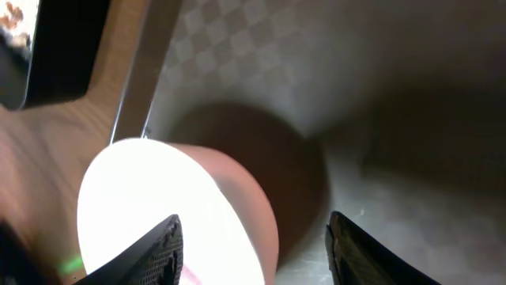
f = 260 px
1. Work out how far the gripper fingertips are from the black tray at (48, 80). Give it in cm. Digits only.
17.2
